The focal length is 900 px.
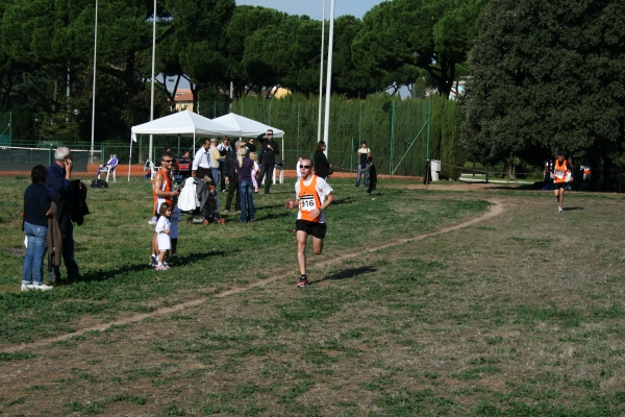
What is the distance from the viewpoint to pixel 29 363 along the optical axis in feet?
26.8

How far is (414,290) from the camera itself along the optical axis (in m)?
12.2

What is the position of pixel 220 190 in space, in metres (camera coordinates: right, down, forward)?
(-2.94, -0.58, 28.81)

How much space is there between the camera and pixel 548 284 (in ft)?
41.8

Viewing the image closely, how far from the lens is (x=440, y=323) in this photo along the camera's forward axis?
9984 millimetres

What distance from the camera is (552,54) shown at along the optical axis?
33812 millimetres

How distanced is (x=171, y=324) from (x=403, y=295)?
3327mm

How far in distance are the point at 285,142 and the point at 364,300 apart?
129 ft

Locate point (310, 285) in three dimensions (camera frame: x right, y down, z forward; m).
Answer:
(-0.02, 1.07, 12.61)

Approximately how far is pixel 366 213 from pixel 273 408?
640 inches

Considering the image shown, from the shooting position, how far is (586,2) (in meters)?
33.4

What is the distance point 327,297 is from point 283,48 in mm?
59606

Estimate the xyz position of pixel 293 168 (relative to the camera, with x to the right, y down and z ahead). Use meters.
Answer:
(-1.07, -2.23, 50.09)

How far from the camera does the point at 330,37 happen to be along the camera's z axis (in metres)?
30.8

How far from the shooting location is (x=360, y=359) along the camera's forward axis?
27.4 feet

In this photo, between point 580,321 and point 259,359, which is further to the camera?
point 580,321

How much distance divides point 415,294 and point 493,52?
25288mm

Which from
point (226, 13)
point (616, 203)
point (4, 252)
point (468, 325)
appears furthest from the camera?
point (226, 13)

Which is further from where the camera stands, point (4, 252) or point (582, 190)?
point (582, 190)

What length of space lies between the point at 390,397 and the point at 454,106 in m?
39.3

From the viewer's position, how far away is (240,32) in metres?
70.8

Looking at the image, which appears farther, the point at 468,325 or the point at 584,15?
the point at 584,15

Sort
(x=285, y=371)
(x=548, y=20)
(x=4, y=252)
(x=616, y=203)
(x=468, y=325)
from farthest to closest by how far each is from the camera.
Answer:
(x=548, y=20)
(x=616, y=203)
(x=4, y=252)
(x=468, y=325)
(x=285, y=371)
